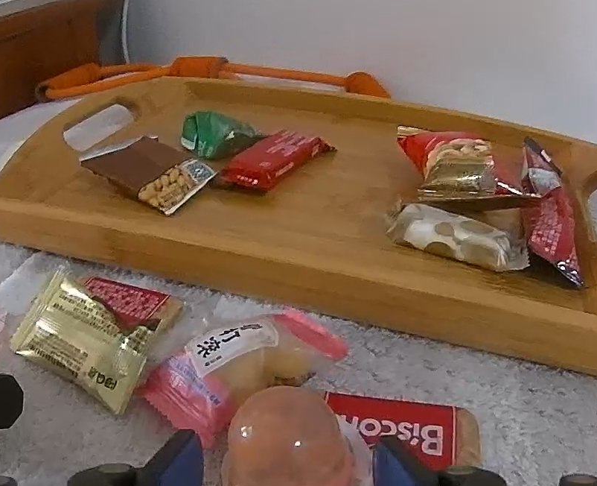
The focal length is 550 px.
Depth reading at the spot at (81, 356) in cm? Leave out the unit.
19.4

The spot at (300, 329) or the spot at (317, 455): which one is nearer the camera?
spot at (317, 455)

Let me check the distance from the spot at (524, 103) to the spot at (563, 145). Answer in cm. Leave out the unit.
9.2

